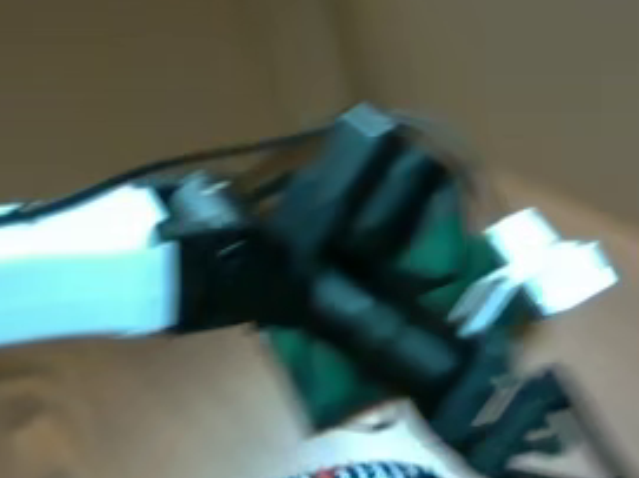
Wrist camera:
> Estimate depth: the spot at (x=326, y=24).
The camera is 99.7 centimetres from the spot at (x=326, y=24).
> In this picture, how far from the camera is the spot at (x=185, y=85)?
About 100.9 centimetres.
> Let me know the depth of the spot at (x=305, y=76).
Somewhere near 111.6 centimetres.
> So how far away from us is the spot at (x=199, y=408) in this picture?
Depth: 77.7 centimetres.
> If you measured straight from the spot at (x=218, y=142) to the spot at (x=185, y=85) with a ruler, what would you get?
I get 10.3 centimetres.
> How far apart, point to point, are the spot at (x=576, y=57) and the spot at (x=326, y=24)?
The distance is about 37.7 centimetres.
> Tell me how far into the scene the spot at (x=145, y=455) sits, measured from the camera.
Maybe 74.4 centimetres.
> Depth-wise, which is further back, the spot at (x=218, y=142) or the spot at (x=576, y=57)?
The spot at (x=218, y=142), it's more distant.
